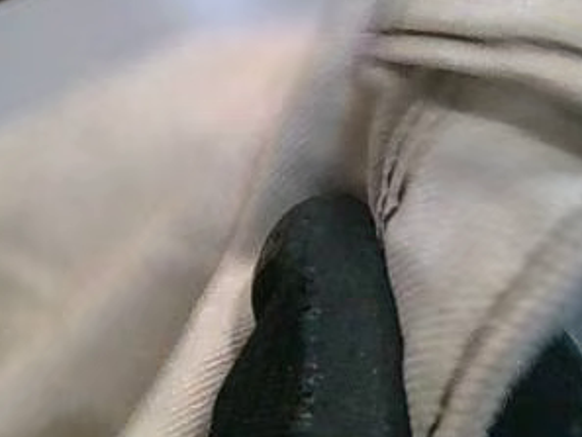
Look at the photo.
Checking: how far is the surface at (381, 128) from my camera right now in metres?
0.087

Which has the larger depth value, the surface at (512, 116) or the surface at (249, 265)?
surface at (249, 265)

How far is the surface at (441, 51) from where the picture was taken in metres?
0.079

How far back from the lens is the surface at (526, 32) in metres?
0.070

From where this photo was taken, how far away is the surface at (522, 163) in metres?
0.065

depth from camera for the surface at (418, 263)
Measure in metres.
0.067

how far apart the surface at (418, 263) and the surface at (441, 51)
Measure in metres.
0.024

